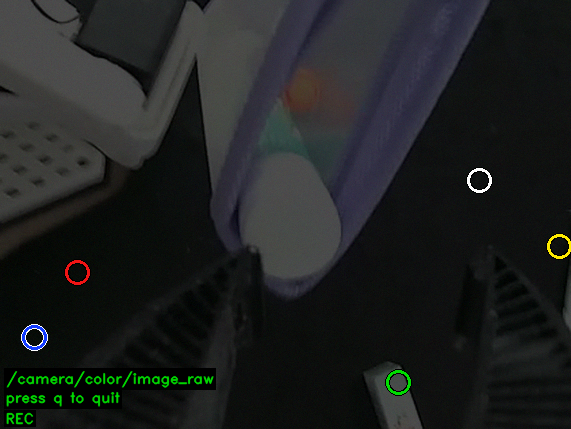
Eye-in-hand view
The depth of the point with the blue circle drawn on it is 26.9 cm.
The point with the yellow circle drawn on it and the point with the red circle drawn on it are 27.2 cm apart.
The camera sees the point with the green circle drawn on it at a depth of 30.6 cm.
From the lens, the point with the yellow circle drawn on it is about 36.8 cm away.
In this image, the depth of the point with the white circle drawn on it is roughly 35.7 cm.
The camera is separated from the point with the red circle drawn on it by 27.8 cm.
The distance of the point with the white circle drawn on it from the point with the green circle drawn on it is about 12.8 cm.
